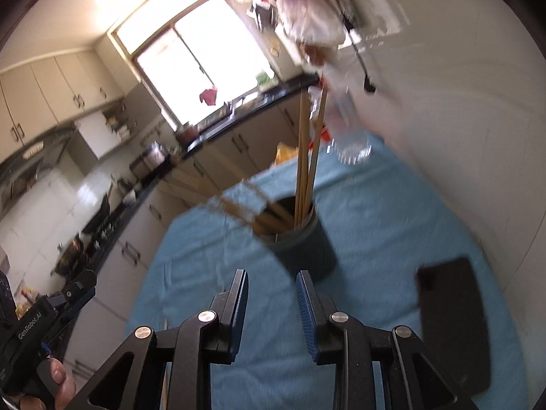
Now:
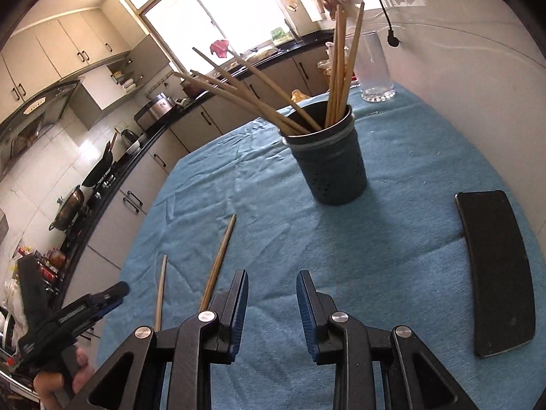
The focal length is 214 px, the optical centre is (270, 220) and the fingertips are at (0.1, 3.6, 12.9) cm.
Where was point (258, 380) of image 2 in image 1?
out of view
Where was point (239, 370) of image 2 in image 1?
out of view
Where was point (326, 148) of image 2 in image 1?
[294, 245]
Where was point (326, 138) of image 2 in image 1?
[292, 239]
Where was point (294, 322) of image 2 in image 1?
[273, 382]
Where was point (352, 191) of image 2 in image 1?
[322, 270]
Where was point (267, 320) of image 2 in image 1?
[252, 381]
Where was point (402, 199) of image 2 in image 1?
[367, 275]
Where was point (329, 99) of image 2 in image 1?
[296, 194]
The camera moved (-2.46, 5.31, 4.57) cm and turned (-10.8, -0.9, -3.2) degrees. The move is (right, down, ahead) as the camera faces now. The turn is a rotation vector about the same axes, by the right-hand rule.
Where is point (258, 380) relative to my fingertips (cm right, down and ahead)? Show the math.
Same point in image 1: out of view, so can't triangulate
Depth by eye ≈ 15.5 cm
Right of the camera ≈ -1.1 cm
Down from the camera ≈ 14.6 cm
From the fingertips = (right, down, depth) - fingertips = (-1.1, 14.6, 15.5) - (0.1, 3.6, 12.9) = (-1.2, 11.0, 2.6) cm
Would the fingertips close on that exact spot? no
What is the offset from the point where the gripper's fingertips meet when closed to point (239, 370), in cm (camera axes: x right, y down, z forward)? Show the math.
Same point in image 1: out of view, so can't triangulate
Depth by eye ≈ 16.8 cm
Right of the camera ≈ -3.0 cm
Down from the camera ≈ 14.5 cm
From the fingertips = (right, down, depth) - fingertips = (-3.0, 14.5, 16.8) - (0.1, 3.6, 12.9) = (-3.1, 10.9, 3.9) cm
Would the fingertips close on that exact spot? no
